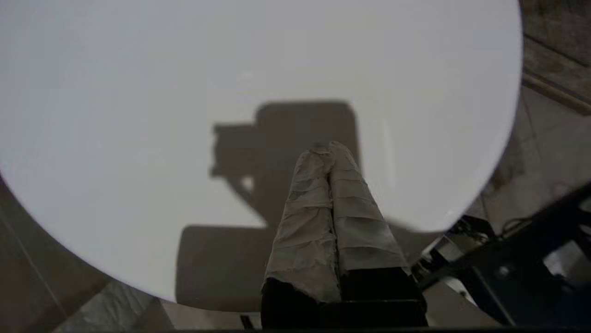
Estimate the distance between the camera and the point at (518, 311). A rough figure will do. Answer in a sentence.
The scene depth at the point at (518, 311) is 401 mm.
Need the closer of the point at (125, 314) and the point at (544, 126) to the camera. Answer in a sentence.
Of the point at (125, 314) and the point at (544, 126), nearest the camera position is the point at (125, 314).
What's farther from the viewpoint: the point at (546, 124) or the point at (479, 269)? Answer in a sentence.
Seen from the camera, of the point at (546, 124) and the point at (479, 269) the further one is the point at (546, 124).
